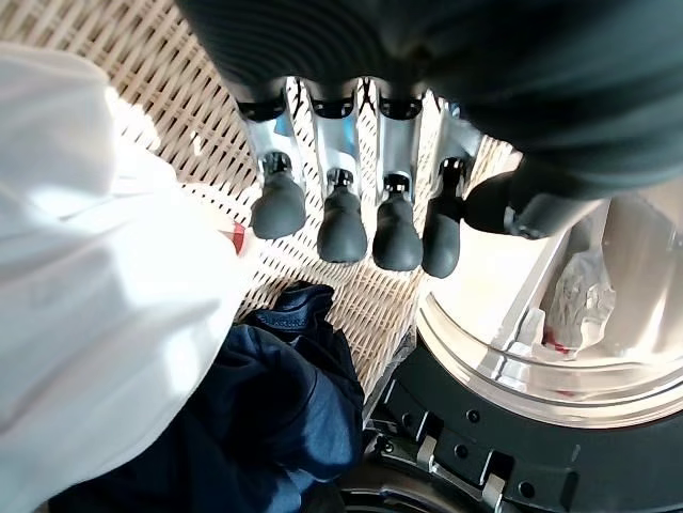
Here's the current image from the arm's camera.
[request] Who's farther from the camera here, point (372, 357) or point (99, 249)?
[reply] Point (372, 357).
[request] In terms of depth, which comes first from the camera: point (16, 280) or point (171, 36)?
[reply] Point (16, 280).
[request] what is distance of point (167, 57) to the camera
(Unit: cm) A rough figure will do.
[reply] 15 cm.
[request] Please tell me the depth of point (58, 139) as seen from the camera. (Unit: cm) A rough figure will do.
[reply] 13 cm.
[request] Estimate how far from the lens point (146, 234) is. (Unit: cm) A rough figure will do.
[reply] 14 cm.
